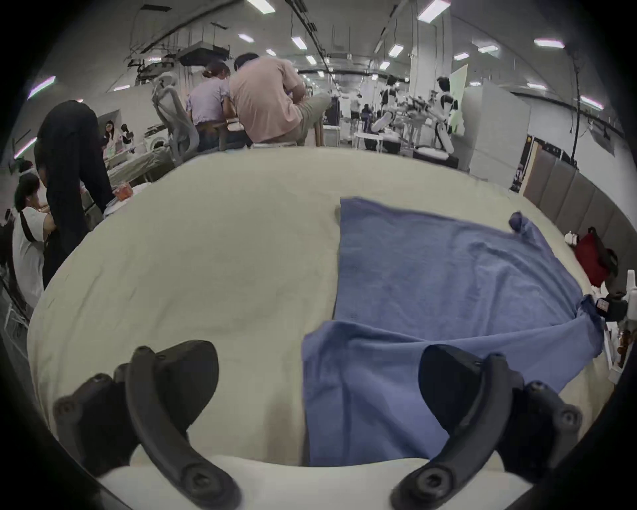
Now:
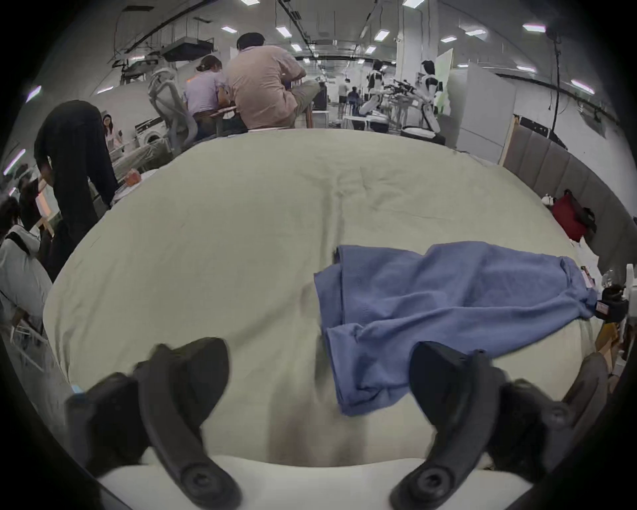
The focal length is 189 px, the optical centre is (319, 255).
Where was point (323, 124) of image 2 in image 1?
[334, 140]
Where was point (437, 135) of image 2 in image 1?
[450, 156]
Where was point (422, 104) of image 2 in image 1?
[436, 122]
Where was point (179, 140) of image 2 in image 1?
[180, 150]
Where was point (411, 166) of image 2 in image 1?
[437, 208]
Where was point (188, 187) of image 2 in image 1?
[157, 224]
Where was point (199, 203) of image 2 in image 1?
[156, 257]
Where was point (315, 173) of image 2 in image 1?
[307, 221]
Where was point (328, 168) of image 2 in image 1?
[327, 213]
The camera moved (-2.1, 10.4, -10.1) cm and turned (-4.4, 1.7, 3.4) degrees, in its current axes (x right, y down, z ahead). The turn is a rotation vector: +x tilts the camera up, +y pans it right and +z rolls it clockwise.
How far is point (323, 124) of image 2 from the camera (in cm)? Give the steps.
In image 1: (334, 140)
Lens distortion: too large to triangulate
Depth: about 227.4 cm
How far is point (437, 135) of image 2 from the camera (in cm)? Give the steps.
In image 1: (450, 156)
Lens distortion: too large to triangulate
Depth: about 206.7 cm
